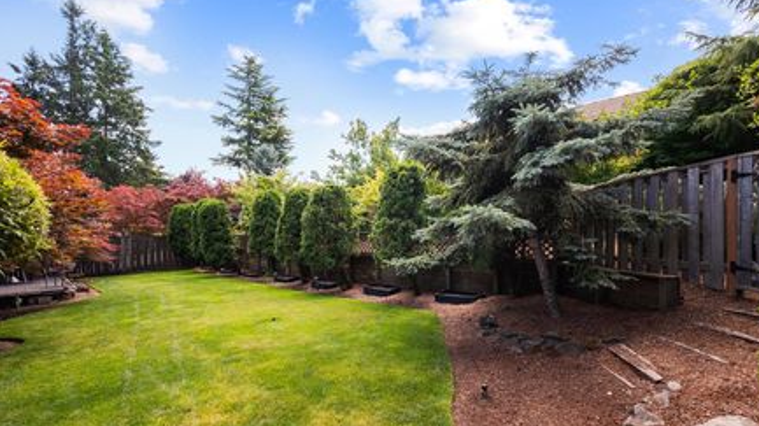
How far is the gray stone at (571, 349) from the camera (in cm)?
359.0
